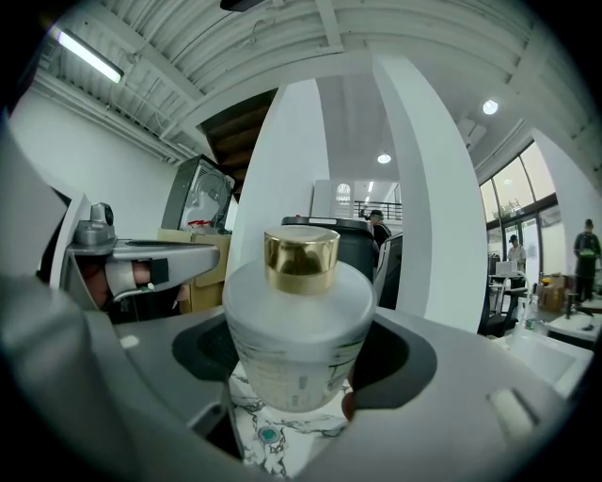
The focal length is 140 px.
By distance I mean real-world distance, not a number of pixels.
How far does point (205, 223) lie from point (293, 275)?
4.046ft

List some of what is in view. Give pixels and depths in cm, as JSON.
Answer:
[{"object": "frosted white bottle", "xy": [299, 321], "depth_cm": 6.0}, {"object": "gold cap", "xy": [301, 259], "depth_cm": 6.6}]

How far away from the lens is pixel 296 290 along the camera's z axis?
69 mm

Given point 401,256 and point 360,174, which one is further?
point 360,174

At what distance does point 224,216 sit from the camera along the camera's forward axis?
5.108 ft

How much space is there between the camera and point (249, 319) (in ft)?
0.20

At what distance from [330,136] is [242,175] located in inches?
155.55

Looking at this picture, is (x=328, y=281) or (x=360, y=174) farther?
(x=360, y=174)

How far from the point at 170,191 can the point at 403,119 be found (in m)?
2.09

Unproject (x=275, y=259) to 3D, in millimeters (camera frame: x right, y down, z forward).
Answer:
(-13, 11, 70)

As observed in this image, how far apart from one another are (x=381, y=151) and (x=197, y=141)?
547.6 cm

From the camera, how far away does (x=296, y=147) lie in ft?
4.17

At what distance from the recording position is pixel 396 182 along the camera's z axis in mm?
5183

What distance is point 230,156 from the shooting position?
1924mm

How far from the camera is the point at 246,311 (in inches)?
2.53

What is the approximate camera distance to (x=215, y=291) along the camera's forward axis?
0.70 meters

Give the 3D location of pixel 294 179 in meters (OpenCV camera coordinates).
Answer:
(-0.057, -0.548, 1.301)

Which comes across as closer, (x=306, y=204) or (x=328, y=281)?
(x=328, y=281)
